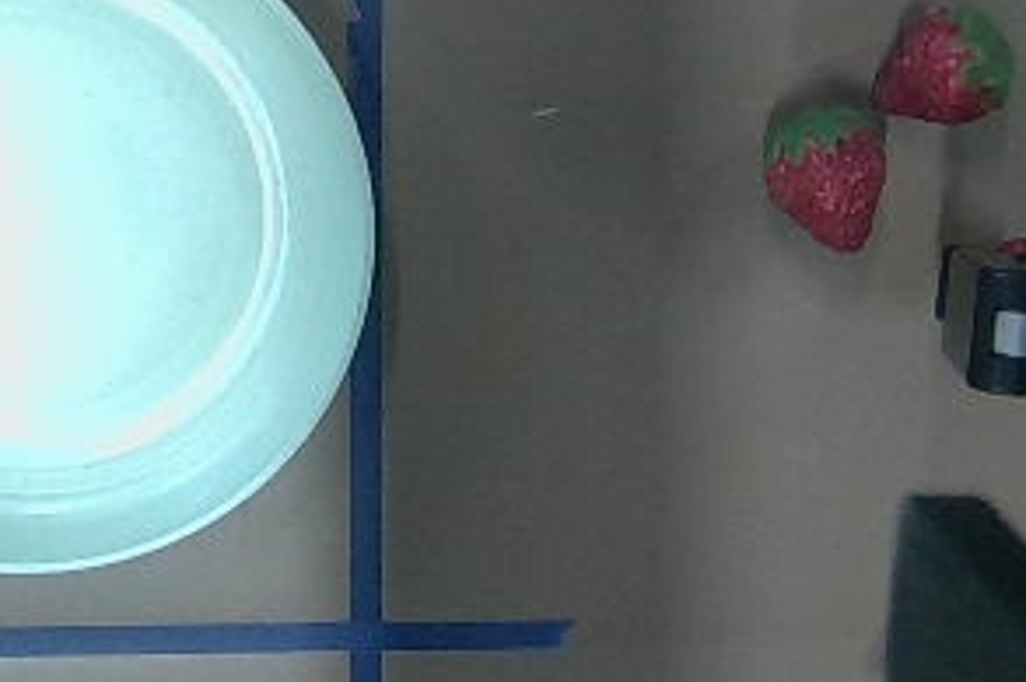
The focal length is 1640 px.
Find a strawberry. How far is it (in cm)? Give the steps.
Location: (824, 159)
Edges: (824, 106), (824, 243)
Span in the image = 243 - 106 = 137 px
Real span ~ 3.7 cm
Depth = focal length * real span / span in the image = 1640 * 3.7 / 137 = 44.3 cm
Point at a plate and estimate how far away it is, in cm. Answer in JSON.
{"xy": [15, 225], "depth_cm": 46.7}
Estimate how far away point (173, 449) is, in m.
0.478
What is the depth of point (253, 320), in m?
0.470
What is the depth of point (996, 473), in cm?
49.2
